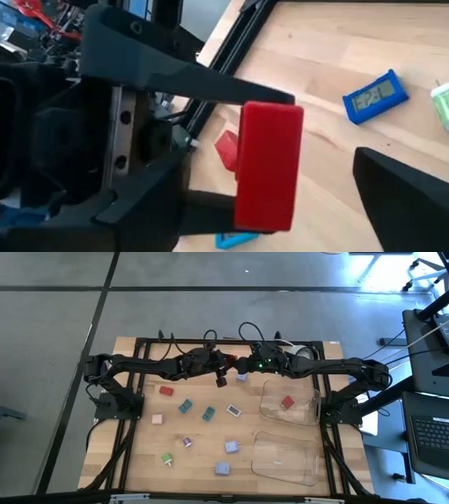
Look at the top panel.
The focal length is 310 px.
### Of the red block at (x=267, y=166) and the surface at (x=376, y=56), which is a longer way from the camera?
the surface at (x=376, y=56)

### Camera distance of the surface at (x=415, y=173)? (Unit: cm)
8.0 cm

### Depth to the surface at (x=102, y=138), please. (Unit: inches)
5.6 in

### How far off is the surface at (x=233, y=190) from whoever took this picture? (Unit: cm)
45.5 cm

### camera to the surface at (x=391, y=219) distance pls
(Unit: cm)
8.3 cm

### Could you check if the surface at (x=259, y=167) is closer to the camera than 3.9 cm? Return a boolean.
false

